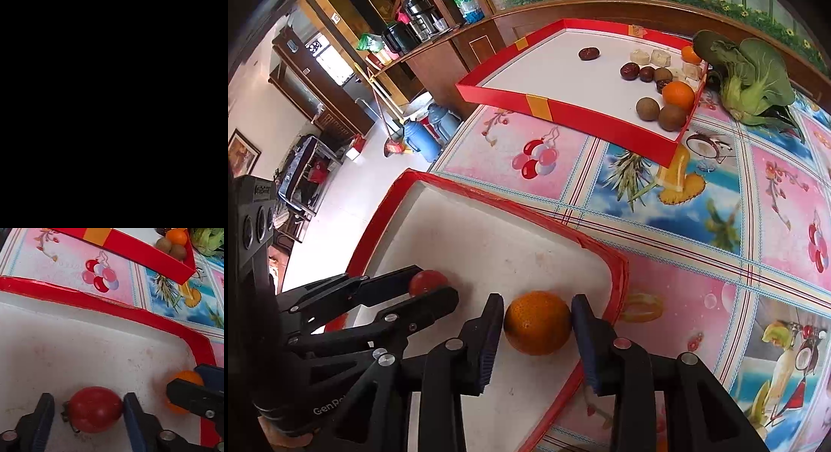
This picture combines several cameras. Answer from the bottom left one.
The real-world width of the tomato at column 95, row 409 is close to 1.3 inches.
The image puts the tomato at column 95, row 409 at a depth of 4.2 inches.
